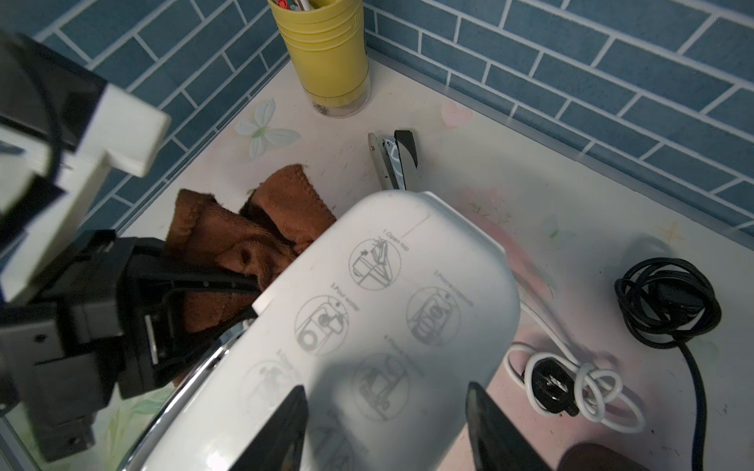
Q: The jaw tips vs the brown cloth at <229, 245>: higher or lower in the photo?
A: Lower
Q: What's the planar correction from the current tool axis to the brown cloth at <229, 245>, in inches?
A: Left: 3.1 in / up: 1.0 in
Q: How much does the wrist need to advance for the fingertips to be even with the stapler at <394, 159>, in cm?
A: Roughly 33.8 cm
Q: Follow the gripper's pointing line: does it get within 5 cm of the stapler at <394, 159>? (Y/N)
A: Y
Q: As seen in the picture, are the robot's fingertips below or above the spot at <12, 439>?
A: Above
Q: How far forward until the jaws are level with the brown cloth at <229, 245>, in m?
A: Roughly 0.059 m
